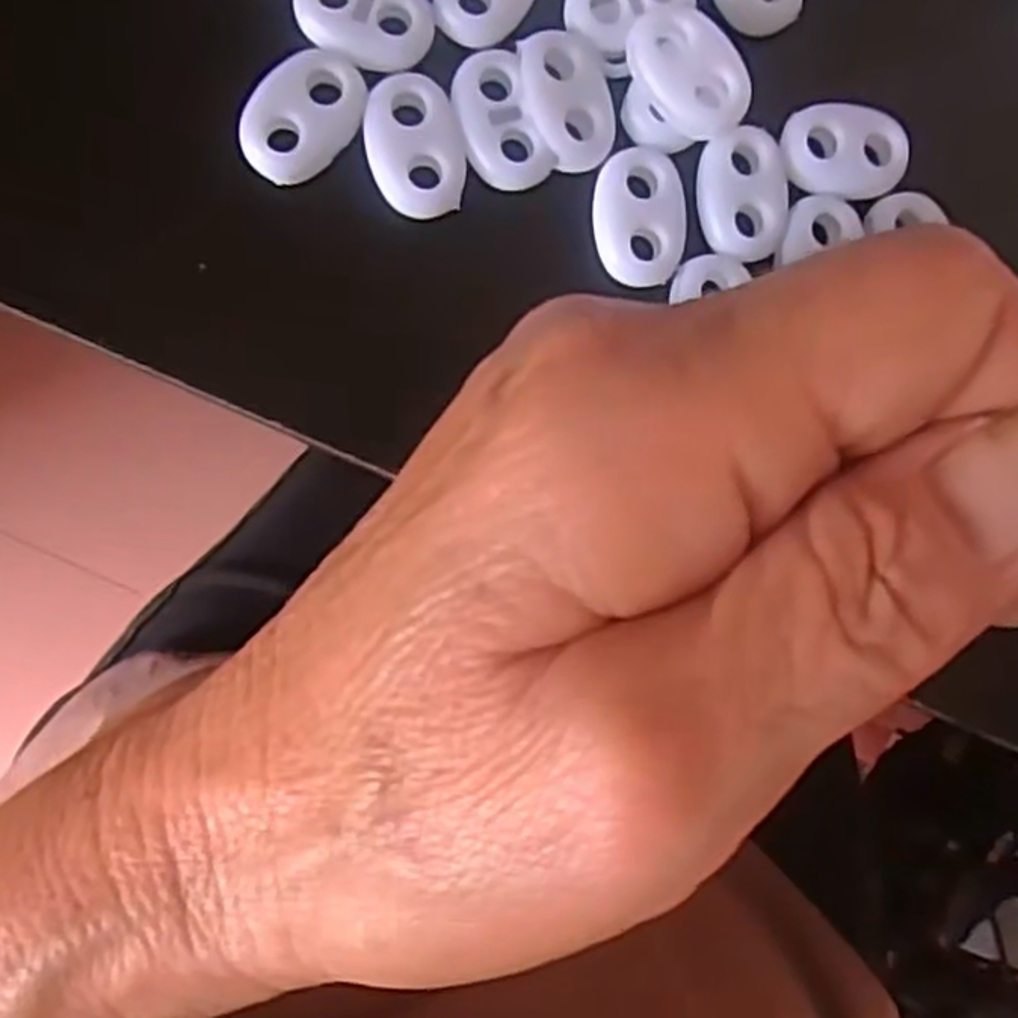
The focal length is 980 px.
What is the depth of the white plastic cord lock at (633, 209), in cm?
16.4
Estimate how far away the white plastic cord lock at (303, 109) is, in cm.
15.7
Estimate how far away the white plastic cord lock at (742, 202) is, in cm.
16.6
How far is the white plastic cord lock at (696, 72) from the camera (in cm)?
15.8
